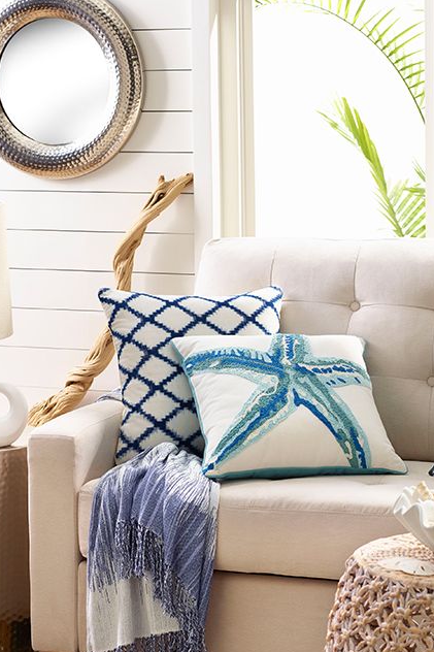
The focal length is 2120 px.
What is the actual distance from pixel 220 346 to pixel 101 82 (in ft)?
4.75

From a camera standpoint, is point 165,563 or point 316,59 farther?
point 316,59

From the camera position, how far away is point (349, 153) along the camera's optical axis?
6.03m

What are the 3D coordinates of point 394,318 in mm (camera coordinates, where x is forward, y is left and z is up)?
(5129, -427, 19)

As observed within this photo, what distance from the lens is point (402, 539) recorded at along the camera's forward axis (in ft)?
12.1

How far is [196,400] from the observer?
4817 mm

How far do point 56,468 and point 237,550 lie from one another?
1.58 feet

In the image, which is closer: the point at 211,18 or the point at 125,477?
the point at 125,477

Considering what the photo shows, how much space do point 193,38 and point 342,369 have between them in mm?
1473

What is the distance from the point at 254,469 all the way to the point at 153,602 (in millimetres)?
362

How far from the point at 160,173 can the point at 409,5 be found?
32.9 inches

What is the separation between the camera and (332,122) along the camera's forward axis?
19.8 feet

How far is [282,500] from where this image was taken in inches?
170

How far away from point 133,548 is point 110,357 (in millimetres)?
1497

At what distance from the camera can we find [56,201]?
6.18 metres

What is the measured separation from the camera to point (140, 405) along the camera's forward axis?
4.92 m

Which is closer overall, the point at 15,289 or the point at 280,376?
the point at 280,376

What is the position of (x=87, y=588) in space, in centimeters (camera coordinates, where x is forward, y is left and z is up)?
(452, 28, -56)

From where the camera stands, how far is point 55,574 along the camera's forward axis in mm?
4620

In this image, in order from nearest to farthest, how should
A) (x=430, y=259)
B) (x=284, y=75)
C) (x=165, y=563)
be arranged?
(x=165, y=563) < (x=430, y=259) < (x=284, y=75)

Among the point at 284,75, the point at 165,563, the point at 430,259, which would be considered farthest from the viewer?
the point at 284,75

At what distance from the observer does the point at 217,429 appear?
4.62 meters

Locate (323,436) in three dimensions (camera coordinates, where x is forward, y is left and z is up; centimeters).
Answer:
(457, -23, -24)
